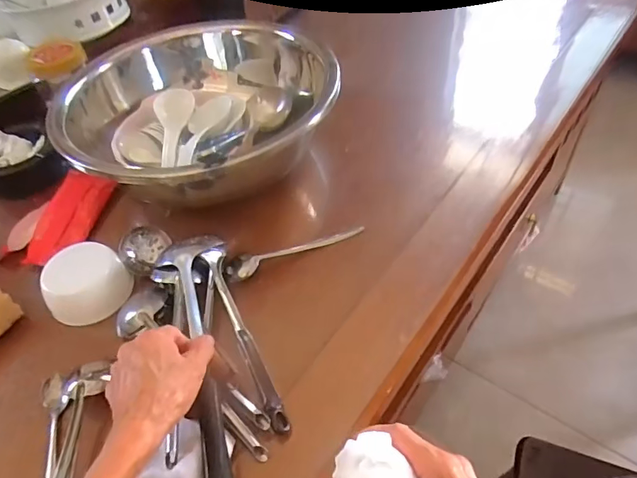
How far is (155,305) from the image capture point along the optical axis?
0.489 meters

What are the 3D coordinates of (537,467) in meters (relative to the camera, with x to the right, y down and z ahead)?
(0.272, 0.285, 0.583)

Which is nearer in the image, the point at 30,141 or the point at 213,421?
the point at 213,421

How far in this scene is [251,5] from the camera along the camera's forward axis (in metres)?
0.916

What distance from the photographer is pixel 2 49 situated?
72.8 cm

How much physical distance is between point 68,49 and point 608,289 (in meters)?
1.199

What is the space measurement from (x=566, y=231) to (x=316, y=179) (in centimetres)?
86.6

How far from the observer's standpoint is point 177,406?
349 millimetres

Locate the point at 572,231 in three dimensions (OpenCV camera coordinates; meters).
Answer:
(0.684, -0.021, 1.260)

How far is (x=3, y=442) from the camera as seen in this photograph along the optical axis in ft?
1.428

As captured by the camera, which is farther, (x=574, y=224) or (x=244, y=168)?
(x=574, y=224)

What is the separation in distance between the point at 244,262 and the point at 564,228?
105.9cm

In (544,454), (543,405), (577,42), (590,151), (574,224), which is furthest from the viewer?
(590,151)

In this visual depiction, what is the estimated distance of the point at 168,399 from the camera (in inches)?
13.61

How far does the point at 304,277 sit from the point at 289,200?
0.570 ft

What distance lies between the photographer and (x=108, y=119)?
0.643m

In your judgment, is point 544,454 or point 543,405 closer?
point 544,454

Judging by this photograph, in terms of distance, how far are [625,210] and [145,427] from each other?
1.292 metres

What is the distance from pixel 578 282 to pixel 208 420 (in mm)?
1043

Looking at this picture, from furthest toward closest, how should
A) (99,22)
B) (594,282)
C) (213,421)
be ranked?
(594,282) > (99,22) > (213,421)

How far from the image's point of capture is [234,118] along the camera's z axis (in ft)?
2.231

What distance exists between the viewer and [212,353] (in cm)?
42.1

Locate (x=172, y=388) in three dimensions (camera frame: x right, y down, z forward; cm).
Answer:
(-11.1, 11.4, 35.5)
